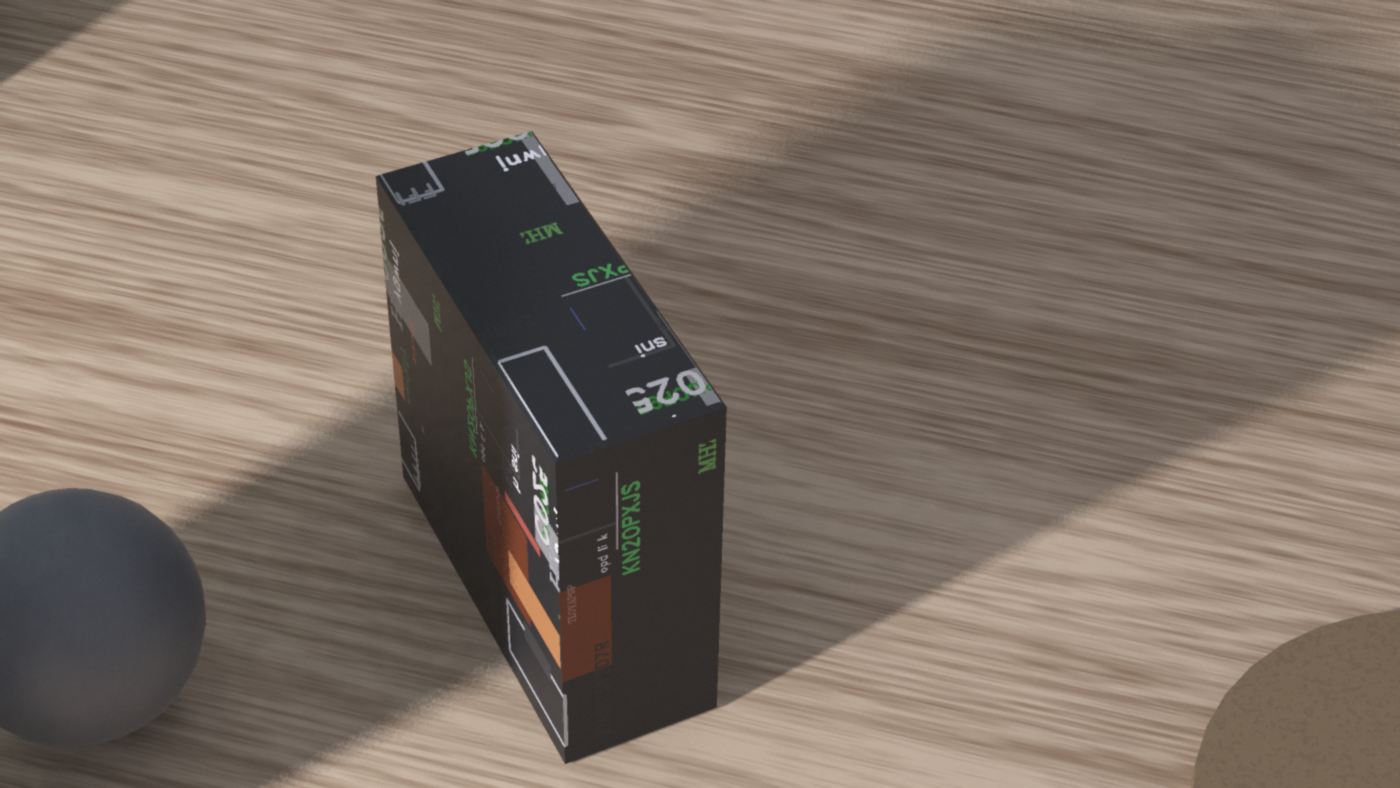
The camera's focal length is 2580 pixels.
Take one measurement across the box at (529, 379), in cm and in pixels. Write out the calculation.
Real span ≈ 10.5 cm
Endpoints: (409, 166), (714, 707)
Span in pixels = √((714 - 409)² + (707 - 166)²) = 621 px
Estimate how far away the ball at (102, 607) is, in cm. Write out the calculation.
Real span ≈ 4.1 cm
Endpoints: (102, 742), (103, 492)
Span in pixels = √((103 - 102)² + (742 - 492)²) = 250 px
Distance from the camera = focal length × real span / span in pixels = 2580 × 4.1 / 250 = 42.3 cm
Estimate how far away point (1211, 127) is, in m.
0.561
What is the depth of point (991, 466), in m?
0.486
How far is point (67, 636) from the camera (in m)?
0.407
